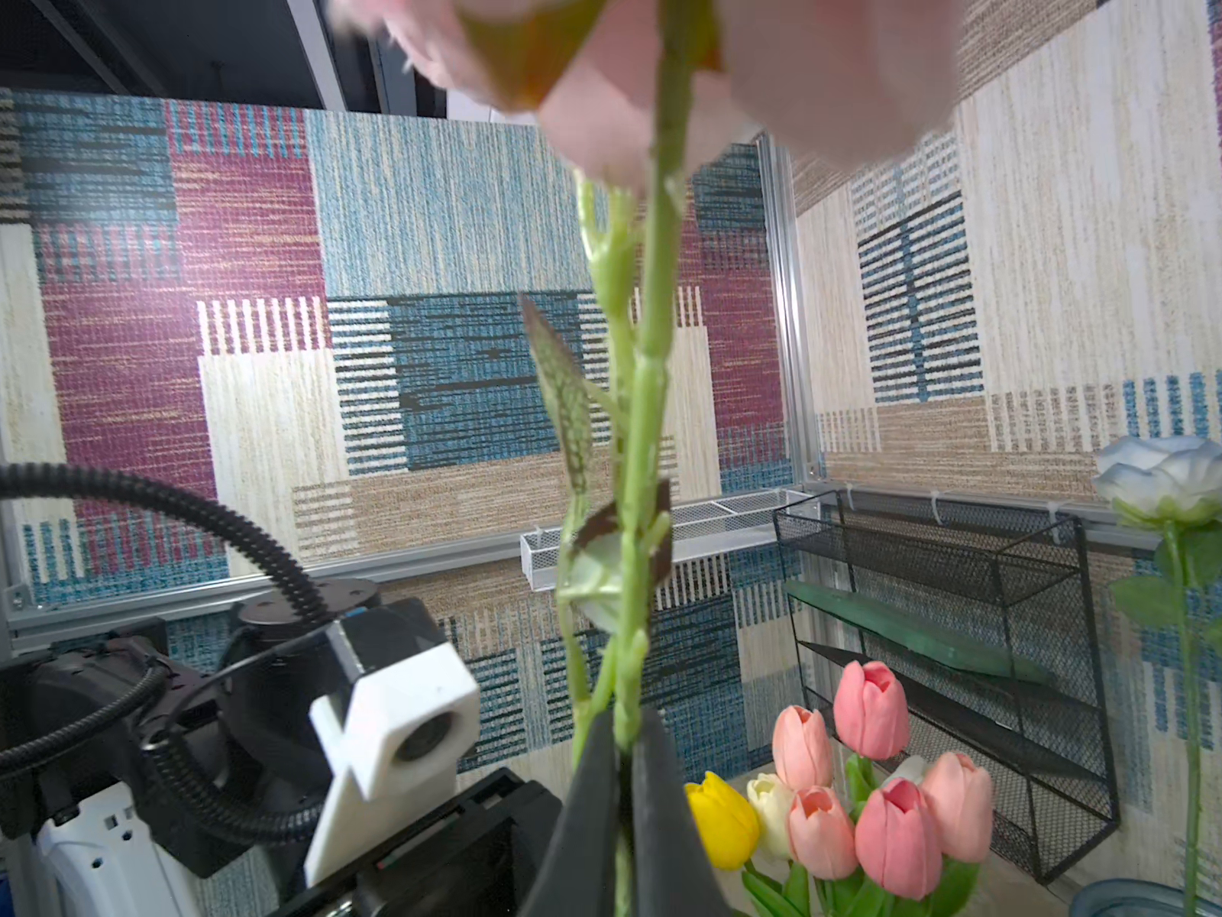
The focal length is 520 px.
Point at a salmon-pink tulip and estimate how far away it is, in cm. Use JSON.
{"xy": [900, 857], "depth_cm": 24.0}
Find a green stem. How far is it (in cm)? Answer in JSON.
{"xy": [1170, 529], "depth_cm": 35.4}
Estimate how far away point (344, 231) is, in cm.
65.8
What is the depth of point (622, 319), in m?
0.080
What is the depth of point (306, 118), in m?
0.642
